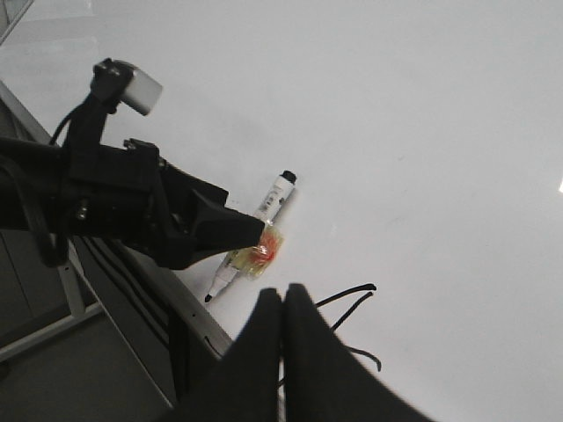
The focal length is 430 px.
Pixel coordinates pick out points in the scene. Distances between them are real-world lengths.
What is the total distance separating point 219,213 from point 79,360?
48.35 inches

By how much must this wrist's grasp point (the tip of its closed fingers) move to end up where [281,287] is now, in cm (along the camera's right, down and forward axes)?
(-0.4, 3.8, 23.6)

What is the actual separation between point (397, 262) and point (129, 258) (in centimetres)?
28.0

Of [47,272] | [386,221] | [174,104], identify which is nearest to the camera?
[386,221]

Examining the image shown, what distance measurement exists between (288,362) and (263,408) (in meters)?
0.03

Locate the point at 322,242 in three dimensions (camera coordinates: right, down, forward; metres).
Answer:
(0.030, 0.033, 0.350)

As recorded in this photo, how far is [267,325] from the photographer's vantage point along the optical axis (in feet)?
0.29

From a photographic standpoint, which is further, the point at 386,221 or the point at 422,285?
the point at 386,221

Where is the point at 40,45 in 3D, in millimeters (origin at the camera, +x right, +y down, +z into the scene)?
(-378, -241, 670)

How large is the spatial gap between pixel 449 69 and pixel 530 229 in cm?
14.4

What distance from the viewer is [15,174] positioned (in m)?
0.23

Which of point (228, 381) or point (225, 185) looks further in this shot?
point (225, 185)

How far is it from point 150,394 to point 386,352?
1.07 meters

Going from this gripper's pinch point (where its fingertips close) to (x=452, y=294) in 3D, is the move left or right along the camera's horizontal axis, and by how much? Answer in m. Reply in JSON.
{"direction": "right", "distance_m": 0.113}

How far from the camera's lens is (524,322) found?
270 millimetres

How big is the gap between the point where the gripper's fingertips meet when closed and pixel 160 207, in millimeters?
167

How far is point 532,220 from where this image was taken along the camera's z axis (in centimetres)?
28.7

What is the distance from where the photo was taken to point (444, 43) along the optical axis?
36.0 centimetres

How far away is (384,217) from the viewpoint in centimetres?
33.3

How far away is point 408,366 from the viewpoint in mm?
291

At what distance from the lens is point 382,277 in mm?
319

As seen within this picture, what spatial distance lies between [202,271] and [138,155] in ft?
0.50

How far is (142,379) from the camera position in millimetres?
1205

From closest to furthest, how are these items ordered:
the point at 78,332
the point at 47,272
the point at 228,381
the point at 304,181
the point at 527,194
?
the point at 228,381
the point at 527,194
the point at 304,181
the point at 47,272
the point at 78,332

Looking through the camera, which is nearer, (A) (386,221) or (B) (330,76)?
(A) (386,221)

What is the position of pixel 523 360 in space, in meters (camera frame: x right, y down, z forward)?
(0.145, 0.096, 0.264)

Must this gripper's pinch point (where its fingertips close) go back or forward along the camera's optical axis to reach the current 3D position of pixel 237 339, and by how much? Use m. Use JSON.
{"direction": "back", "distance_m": 0.032}
